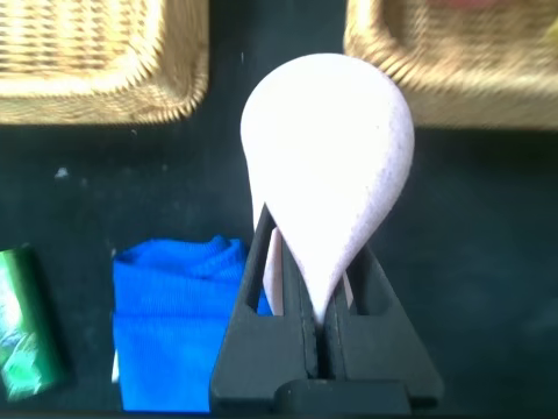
**Question:** Q: distance between the pale pink soft ball at x=326, y=147 and the spot at pixel x=485, y=89?
**Answer:** 9.7 cm

**Question:** Work out how far the spot at pixel x=421, y=194 is from the camera's viewpoint.
**Answer:** 20.4 cm

**Question:** Straight-line distance, the spot at pixel x=466, y=96 to the spot at pixel x=157, y=82?
**Answer:** 13.2 cm

**Question:** Which is the far one, the pale pink soft ball at x=326, y=147 or the spot at pixel x=59, y=290?
**Answer:** the spot at pixel x=59, y=290

